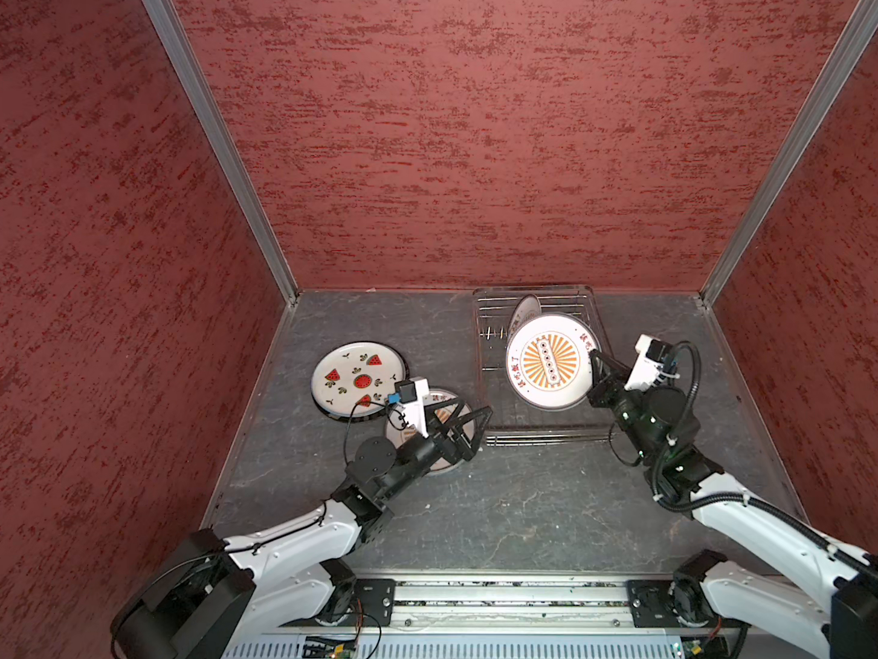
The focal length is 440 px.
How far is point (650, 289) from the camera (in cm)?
129.0
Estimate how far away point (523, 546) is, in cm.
82.0
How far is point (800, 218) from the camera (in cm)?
94.2
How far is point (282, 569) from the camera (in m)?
0.504
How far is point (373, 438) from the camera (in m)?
0.622
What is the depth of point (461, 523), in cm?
84.5
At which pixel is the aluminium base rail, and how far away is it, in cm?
(423, 605), 76.5 cm
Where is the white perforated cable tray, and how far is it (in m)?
(534, 651), 0.711 m
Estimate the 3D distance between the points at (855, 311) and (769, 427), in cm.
35.6
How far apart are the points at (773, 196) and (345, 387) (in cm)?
109.1
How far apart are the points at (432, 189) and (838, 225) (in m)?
0.832
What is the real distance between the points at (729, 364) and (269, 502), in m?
1.149
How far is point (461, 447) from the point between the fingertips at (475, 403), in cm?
10.3
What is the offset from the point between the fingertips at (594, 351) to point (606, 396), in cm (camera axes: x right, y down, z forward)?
0.0, 6.9, -7.8
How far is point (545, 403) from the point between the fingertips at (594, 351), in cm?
13.0
